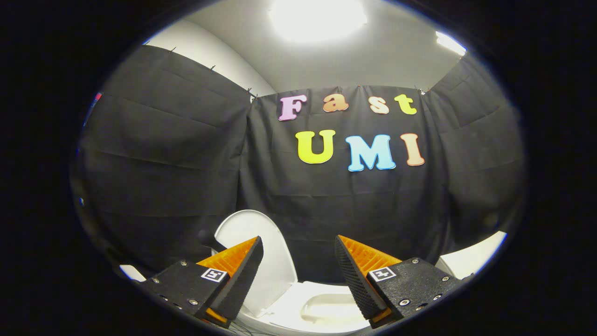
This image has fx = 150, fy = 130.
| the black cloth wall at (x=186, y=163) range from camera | 79.2 centimetres |
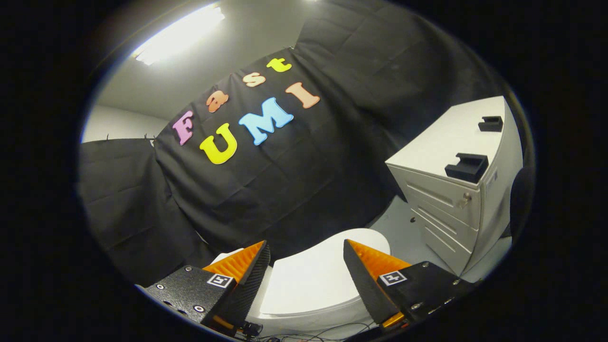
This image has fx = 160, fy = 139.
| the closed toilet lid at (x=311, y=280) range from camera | 38.6 centimetres |
